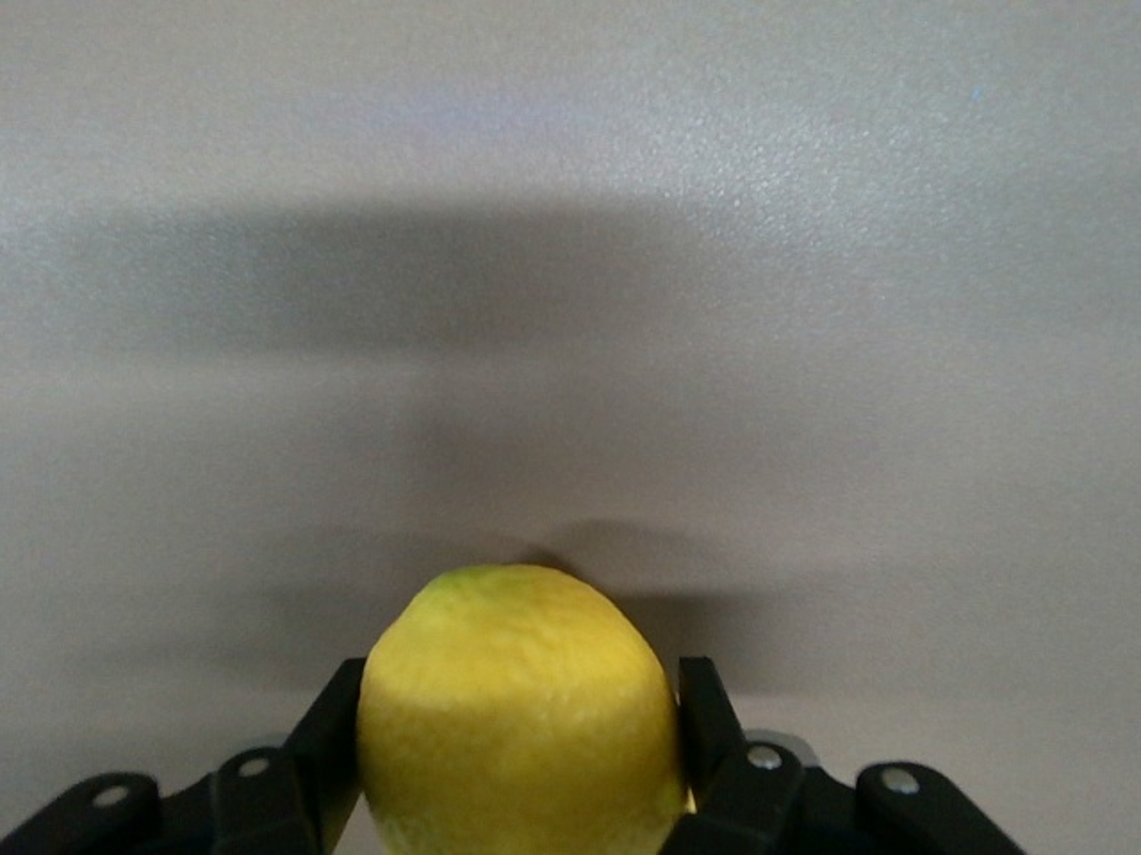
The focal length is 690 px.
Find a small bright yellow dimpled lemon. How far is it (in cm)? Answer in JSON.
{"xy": [517, 716], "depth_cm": 11.5}
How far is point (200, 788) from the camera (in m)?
0.114
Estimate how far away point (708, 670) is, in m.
0.145
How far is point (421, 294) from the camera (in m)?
0.145
